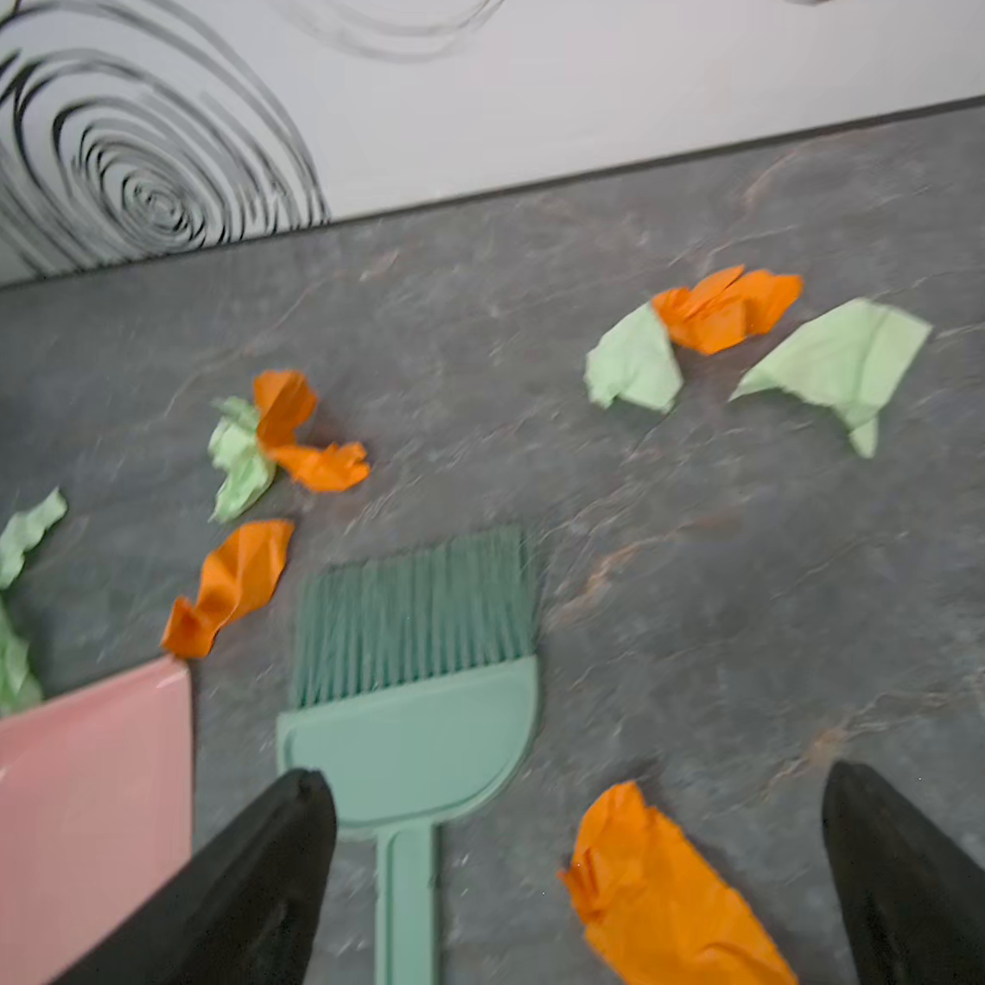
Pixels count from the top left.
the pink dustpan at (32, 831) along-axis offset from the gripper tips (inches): 4
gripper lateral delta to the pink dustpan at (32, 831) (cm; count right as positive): -25
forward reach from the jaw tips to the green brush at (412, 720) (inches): 5
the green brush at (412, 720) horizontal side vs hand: left
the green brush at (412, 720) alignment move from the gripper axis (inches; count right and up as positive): [-3, -5]
